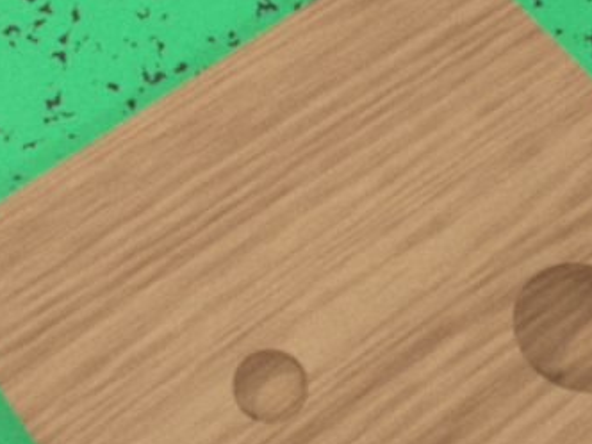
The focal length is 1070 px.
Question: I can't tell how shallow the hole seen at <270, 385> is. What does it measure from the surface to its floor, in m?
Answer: 0.006 m

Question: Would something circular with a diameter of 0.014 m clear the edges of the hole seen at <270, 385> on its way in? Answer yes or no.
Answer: Yes

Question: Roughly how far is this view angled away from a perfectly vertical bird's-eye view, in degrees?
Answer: 23°

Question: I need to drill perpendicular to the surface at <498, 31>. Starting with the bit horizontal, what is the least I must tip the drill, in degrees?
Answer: 90°

